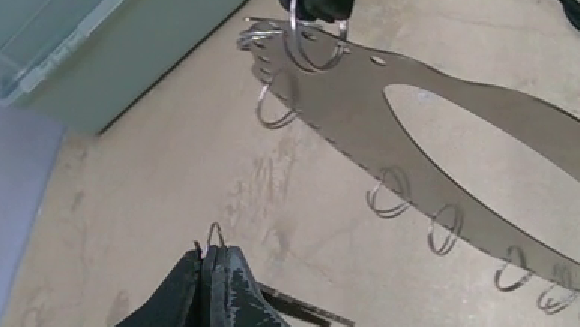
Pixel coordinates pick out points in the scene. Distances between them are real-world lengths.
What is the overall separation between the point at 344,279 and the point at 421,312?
0.196ft

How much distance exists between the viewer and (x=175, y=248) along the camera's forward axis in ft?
1.76

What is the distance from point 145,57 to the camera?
628 mm

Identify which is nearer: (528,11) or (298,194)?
(528,11)

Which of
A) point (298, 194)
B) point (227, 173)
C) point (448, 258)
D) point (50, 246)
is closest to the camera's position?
point (448, 258)

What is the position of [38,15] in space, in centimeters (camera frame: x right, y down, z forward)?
(-22.8, -13.3, 56.6)

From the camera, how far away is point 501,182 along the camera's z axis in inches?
15.49

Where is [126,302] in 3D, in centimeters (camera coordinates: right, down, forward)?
(-14.0, 11.8, 54.4)

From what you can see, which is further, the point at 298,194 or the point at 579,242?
the point at 298,194

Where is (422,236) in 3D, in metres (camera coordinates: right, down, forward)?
(0.082, 0.045, 0.408)

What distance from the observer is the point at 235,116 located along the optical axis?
568mm

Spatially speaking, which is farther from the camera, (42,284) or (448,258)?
(42,284)

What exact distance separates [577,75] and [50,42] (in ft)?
1.45

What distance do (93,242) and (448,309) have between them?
364mm

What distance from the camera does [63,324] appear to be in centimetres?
58.1

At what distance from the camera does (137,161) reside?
0.63 m

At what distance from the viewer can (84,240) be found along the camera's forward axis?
0.62m

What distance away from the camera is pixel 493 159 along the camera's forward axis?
403mm

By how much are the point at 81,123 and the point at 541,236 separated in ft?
1.54

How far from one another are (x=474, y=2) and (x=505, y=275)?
0.672 ft

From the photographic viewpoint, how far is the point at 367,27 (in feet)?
1.71

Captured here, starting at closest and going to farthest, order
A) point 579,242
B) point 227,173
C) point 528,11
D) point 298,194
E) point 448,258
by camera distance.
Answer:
1. point 579,242
2. point 448,258
3. point 528,11
4. point 298,194
5. point 227,173

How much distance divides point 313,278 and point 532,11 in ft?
0.76
